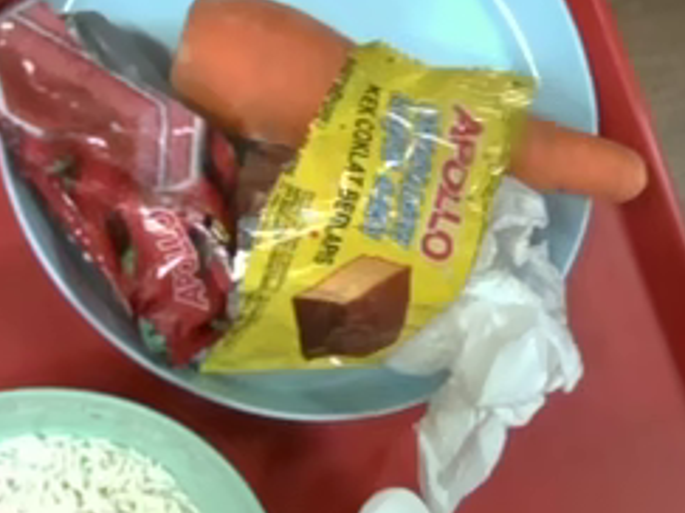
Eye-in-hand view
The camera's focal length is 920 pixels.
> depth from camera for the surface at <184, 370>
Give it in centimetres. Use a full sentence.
The surface at <184, 370> is at a depth of 26.3 centimetres.
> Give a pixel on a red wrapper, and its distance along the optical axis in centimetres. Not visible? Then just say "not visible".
<100, 156>, 24.4 centimetres
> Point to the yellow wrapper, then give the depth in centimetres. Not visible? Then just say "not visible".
<367, 209>, 21.5 centimetres
